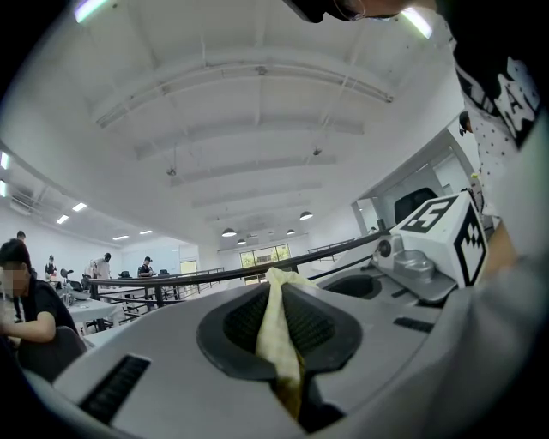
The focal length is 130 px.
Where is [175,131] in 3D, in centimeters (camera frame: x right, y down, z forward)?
(-196.3, -175.3, 194.3)

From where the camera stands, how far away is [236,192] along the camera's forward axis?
4.896 m

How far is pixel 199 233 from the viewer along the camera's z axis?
5.387m

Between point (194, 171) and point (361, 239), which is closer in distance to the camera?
point (361, 239)

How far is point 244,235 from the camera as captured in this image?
6453 mm

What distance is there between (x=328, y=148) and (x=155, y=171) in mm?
4969

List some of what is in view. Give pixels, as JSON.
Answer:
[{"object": "cloth", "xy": [278, 326]}]

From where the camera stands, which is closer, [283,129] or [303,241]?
[283,129]

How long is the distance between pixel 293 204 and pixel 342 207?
8.220ft

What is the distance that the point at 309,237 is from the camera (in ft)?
22.898

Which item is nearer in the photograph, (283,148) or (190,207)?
(283,148)

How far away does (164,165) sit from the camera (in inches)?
101.32

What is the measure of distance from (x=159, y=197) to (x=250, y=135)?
3.022 meters

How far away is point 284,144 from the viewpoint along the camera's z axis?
10.312 ft

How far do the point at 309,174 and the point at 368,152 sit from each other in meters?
2.221

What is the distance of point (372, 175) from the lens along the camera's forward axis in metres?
2.922

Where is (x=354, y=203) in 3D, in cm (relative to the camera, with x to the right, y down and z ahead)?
(299.6, -54.7, 428.2)

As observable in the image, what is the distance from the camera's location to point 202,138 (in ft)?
7.384
